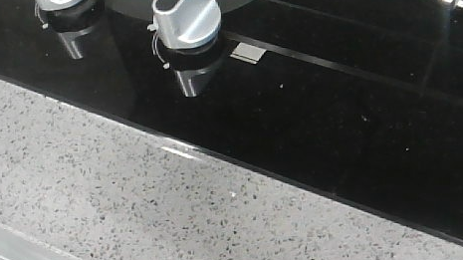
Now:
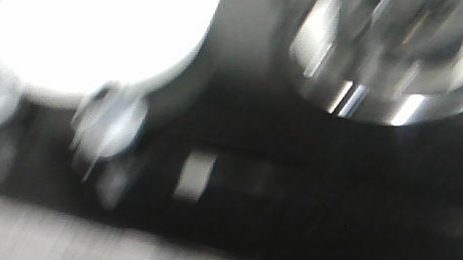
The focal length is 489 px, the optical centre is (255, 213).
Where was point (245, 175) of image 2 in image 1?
[337, 75]
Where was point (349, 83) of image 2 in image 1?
out of view
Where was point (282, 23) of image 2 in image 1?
out of view
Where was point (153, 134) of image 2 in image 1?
[238, 17]
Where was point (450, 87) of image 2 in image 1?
out of view
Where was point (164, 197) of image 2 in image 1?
[249, 95]
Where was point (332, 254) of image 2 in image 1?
[426, 175]
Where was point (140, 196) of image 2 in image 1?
[224, 92]
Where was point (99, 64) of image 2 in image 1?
out of view
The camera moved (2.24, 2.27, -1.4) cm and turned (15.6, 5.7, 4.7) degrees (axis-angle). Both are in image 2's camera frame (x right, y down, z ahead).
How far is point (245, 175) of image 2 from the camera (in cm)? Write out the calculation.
Match in image 1: (337, 75)
Lens distortion: small
With the camera's turn undone = (337, 75) rotated by (-15.6, -5.7, -4.7) degrees = (280, 208)
Parallax in x = 280 - 245 = 35 px
Pixels from centre = 280 - 255 = 25 px
Depth = (focal length · move right - pixels from centre · move ahead) / parallax = (489 · 2.24 - 25 · (-1.4)) / 35 = (1095.36 - (-35)) / 35 = 1130.36 / 35 = 32.3 cm
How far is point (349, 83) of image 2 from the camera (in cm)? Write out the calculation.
Match in image 1: out of view, so can't triangulate
Depth by eye ≈ 36.9 cm
